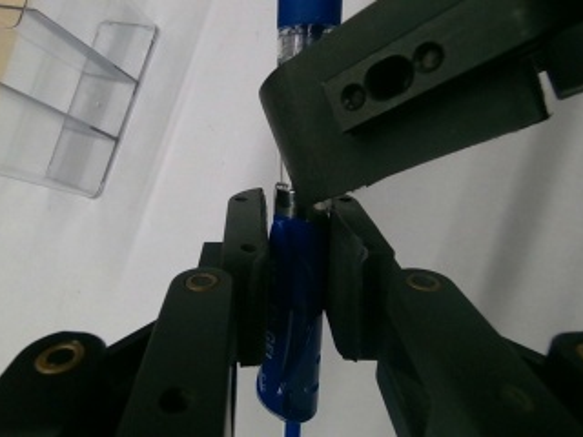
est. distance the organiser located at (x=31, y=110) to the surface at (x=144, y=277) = 11.3 centimeters
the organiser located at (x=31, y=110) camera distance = 20.1 centimeters
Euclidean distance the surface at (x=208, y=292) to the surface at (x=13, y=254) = 28.3 centimeters
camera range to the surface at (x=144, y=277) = 23.8 centimeters
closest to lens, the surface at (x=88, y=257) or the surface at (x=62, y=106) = the surface at (x=62, y=106)
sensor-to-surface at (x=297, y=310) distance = 9.6 centimeters
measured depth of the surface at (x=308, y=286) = 9.6 centimeters
